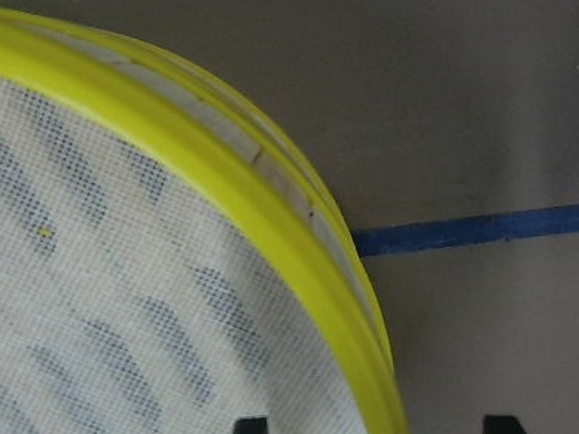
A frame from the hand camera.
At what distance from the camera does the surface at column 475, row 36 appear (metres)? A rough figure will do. 0.23m.
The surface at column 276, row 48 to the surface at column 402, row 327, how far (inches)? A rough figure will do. ~4in
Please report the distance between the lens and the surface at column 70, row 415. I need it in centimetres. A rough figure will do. It's 16cm away.
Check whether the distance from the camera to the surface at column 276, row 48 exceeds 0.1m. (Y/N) Y.
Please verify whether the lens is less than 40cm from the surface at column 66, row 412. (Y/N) Y.
